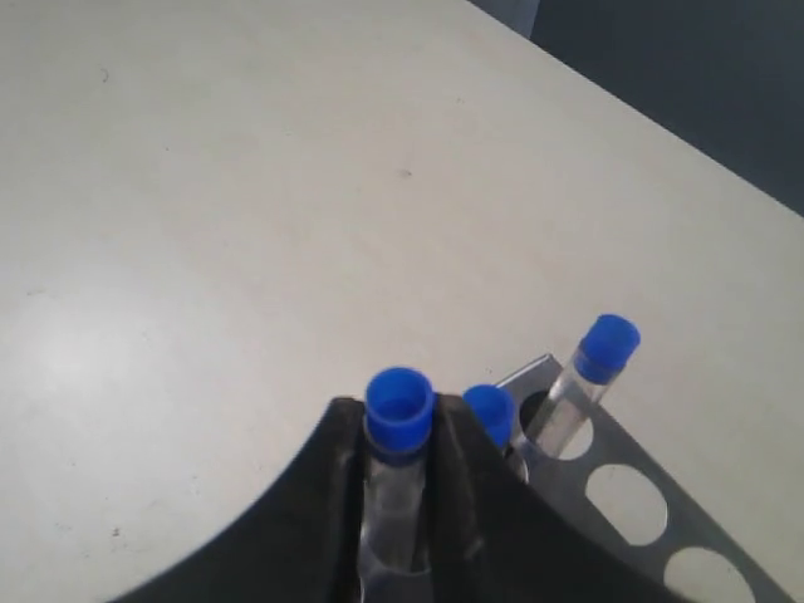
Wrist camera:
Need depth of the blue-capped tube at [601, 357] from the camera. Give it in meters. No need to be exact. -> 0.16 meters.
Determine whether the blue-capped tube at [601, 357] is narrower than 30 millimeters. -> Yep.
